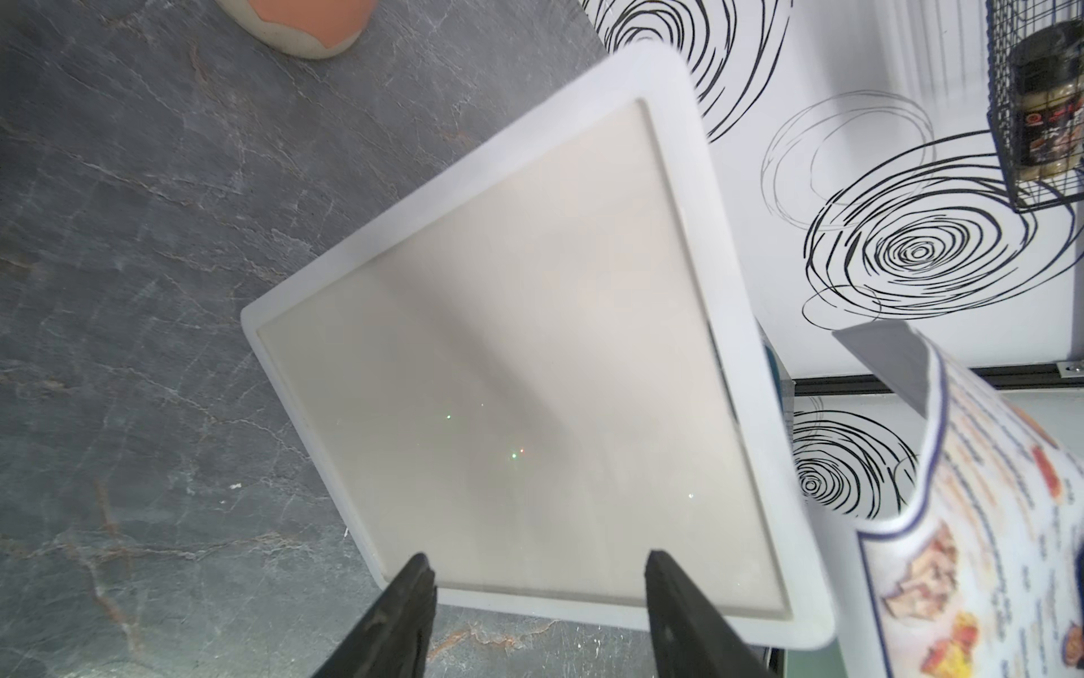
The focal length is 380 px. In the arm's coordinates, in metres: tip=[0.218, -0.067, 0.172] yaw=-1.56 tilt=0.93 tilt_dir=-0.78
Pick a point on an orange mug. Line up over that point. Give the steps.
Orange mug: at (310, 29)
Spot straight below the gripper: (357, 478)
Error right in the image ≈ -0.033 m
Error up in the image ≈ 0.221 m
Image right, in the arm's axes = (cos(yaw), sin(yaw)) = (cos(-1.56), sin(-1.56)) = (0.011, -1.000)
Image up, in the arm's axes = (-sin(yaw), cos(yaw)) = (1.000, 0.011)
Move = error right * image right + error up * image up = -0.033 * (0.011, -1.000) + 0.221 * (1.000, 0.011) = (0.221, 0.035) m
Goal = tip + move = (0.218, -0.067) + (0.221, 0.035) = (0.439, -0.032) m
Length of the move = sqrt(0.221^2 + 0.035^2) = 0.224 m
Lined up to begin with (within 0.02 m)? 0.224 >= 0.02, so no
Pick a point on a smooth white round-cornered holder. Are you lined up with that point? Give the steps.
Smooth white round-cornered holder: at (514, 361)
Spot straight below the gripper: (357, 478)
Error right in the image ≈ 0.015 m
Error up in the image ≈ 0.049 m
Image right, in the arm's axes = (cos(yaw), sin(yaw)) = (cos(-1.56), sin(-1.56)) = (0.011, -1.000)
Image up, in the arm's axes = (-sin(yaw), cos(yaw)) = (1.000, 0.011)
Move = error right * image right + error up * image up = 0.015 * (0.011, -1.000) + 0.049 * (1.000, 0.011) = (0.049, -0.014) m
Goal = tip + move = (0.218, -0.067) + (0.049, -0.014) = (0.267, -0.081) m
Length of the move = sqrt(0.049^2 + (-0.014)^2) = 0.051 m
Lined up (within 0.02 m)? 0.051 >= 0.02, so no
